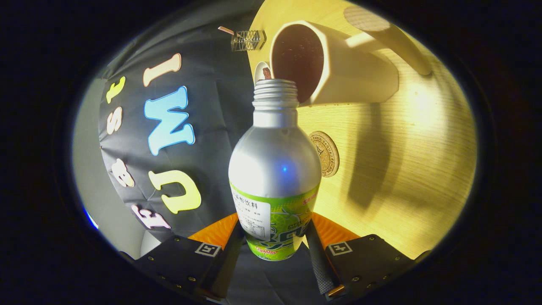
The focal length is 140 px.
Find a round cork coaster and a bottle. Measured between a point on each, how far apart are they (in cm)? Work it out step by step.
Round cork coaster: at (328, 153), depth ≈ 23.8 cm
Bottle: at (275, 170), depth ≈ 7.2 cm
Difference across the image ≈ 9.7 cm
Depth difference = 23.8 − 7.2 = 16.6 cm
Straight-line distance = √(difference across the image² + depth difference²) = √(9.7² + 16.6²) = 19.2 cm
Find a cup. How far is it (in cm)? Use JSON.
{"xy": [326, 63], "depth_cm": 4.1}
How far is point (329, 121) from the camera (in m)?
0.216
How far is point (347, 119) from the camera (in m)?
0.178
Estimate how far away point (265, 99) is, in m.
0.073
